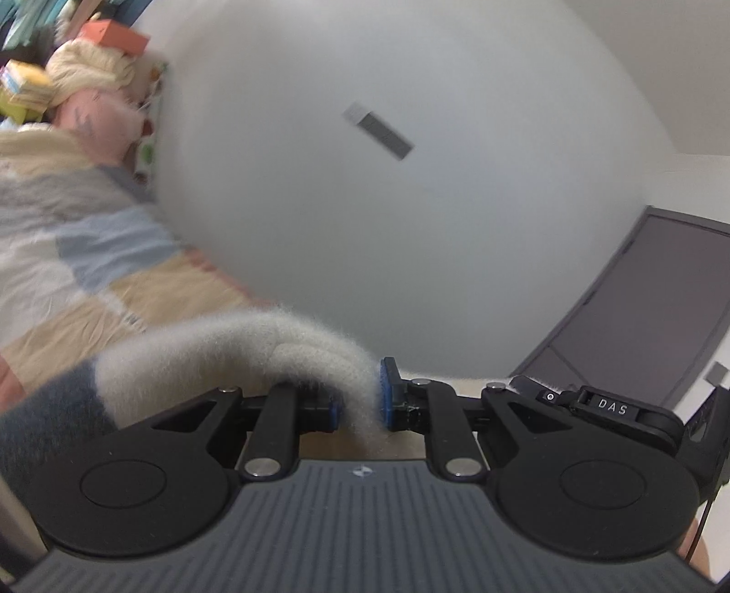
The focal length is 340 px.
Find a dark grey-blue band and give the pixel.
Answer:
(50, 411)

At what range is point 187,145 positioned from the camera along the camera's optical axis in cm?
133.7

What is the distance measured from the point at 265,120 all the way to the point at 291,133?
137 mm

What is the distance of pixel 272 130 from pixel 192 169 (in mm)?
412

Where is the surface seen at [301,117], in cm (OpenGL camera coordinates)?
(-27.9, 72.3, -132.4)

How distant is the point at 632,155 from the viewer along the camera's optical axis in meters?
1.34

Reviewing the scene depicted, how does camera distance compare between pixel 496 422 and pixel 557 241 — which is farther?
pixel 557 241

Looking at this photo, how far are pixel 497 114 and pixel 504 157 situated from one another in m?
0.20

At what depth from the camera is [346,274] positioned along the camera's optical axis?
5.046ft

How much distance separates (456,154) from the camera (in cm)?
138.5

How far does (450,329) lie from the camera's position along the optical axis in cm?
163.5

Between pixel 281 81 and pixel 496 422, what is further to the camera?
pixel 281 81

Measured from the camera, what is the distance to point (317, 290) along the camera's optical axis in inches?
61.38

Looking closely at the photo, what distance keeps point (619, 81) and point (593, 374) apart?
1515 millimetres

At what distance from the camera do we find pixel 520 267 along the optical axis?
1551 mm

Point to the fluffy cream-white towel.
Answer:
(256, 351)

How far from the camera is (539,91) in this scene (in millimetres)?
1274

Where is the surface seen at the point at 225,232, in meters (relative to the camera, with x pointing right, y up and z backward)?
(-0.640, 0.256, -1.464)
